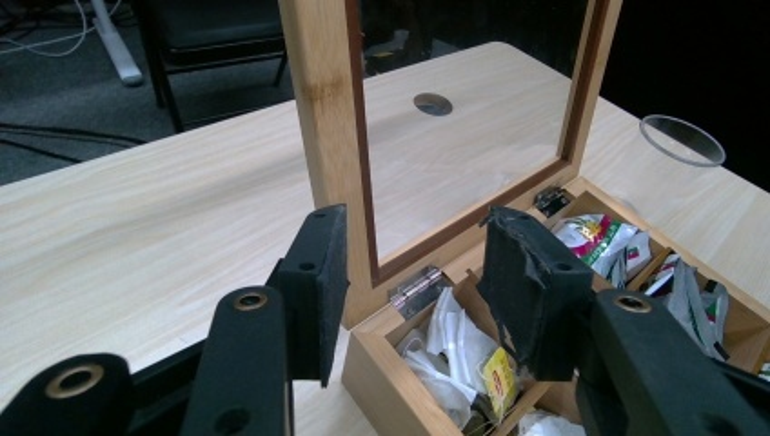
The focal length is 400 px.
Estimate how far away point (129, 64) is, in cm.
141.6
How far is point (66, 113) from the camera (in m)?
1.275
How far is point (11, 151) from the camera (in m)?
1.137
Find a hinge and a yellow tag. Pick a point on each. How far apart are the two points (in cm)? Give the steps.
Hinge: pixel (418, 291), depth ~ 22.1 cm
Yellow tag: pixel (498, 375), depth ~ 20.9 cm
Difference across the image ~ 5.9 cm
Depth difference = 22.1 - 20.9 = 1.2 cm
Total distance = sqrt(difference across the image**2 + depth difference**2) = sqrt(5.9**2 + 1.2**2) = 6.0 cm
